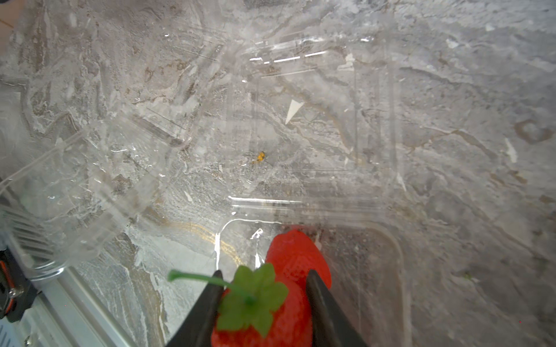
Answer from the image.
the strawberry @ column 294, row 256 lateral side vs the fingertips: right
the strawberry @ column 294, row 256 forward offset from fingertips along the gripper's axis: 0.7 cm
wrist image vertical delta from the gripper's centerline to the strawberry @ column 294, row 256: up: 0.9 cm
